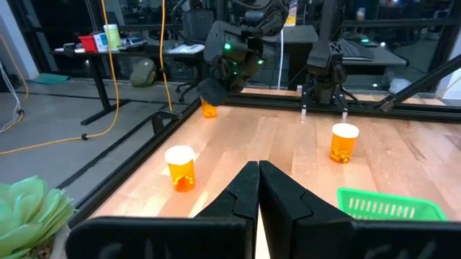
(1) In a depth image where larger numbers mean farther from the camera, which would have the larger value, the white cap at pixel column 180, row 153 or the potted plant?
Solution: the white cap
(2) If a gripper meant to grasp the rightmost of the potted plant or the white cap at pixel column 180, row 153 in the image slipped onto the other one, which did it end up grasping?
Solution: the potted plant
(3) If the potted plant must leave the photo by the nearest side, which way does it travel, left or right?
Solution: left
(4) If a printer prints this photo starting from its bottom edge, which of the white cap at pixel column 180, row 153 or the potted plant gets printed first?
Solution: the potted plant
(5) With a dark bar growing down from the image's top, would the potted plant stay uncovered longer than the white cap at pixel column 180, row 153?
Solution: yes
